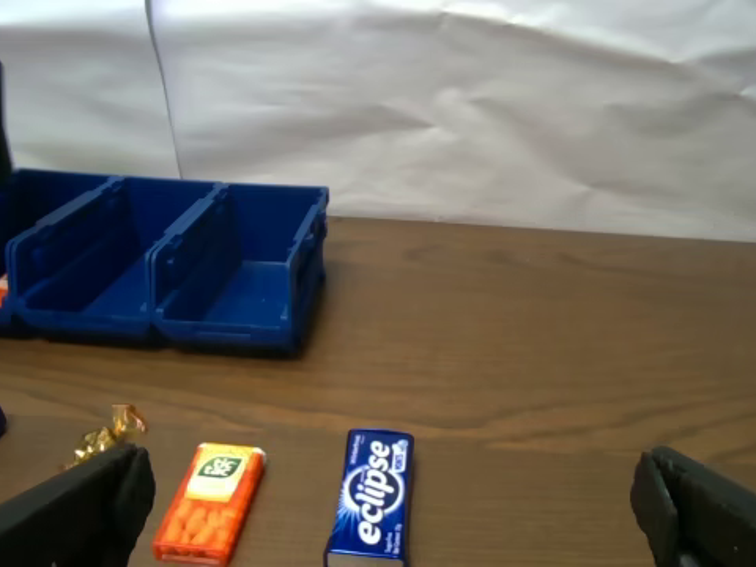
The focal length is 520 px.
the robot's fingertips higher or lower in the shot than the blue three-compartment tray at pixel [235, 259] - lower
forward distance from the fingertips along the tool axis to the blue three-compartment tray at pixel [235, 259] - 36.7 centimeters
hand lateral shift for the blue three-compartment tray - left 16.2 centimeters
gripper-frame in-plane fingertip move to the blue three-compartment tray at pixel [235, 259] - left 16.2 centimeters and down 13.3 centimeters
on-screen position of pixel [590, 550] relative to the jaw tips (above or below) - below
